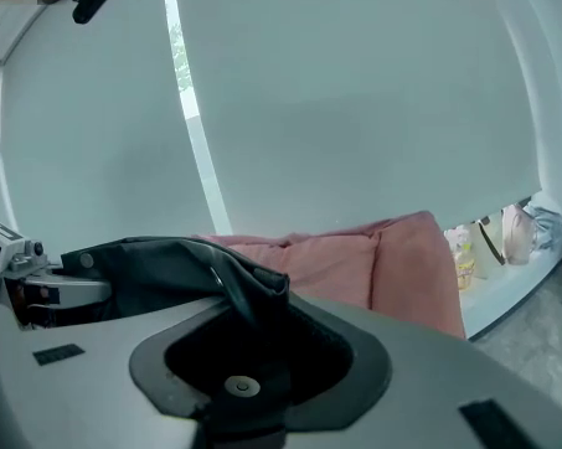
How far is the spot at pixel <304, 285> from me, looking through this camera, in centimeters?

Depth: 37.7 centimeters.

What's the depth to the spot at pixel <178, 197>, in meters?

It's about 0.612 meters away.

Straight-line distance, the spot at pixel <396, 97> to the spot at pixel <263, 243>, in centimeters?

They're about 66.9 centimeters apart.

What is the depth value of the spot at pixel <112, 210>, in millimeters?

Looks like 633 millimeters.

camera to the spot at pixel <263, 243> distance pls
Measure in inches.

19.3 inches from the camera.

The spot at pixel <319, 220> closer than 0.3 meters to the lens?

No

